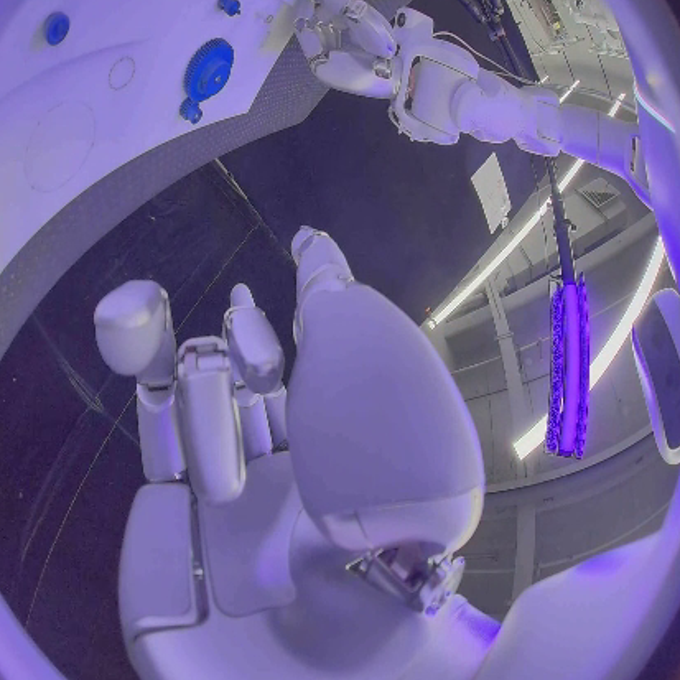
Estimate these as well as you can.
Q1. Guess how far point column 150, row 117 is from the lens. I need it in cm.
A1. Point column 150, row 117 sits about 11.2 cm away.

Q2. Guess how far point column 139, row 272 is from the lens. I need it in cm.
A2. Point column 139, row 272 sits about 48.8 cm away.

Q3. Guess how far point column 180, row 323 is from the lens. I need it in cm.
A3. Point column 180, row 323 sits about 61.2 cm away.

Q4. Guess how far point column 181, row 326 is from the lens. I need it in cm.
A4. Point column 181, row 326 sits about 61.7 cm away.

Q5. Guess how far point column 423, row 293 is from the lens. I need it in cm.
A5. Point column 423, row 293 sits about 114.4 cm away.

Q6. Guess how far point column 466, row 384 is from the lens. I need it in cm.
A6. Point column 466, row 384 sits about 272.5 cm away.

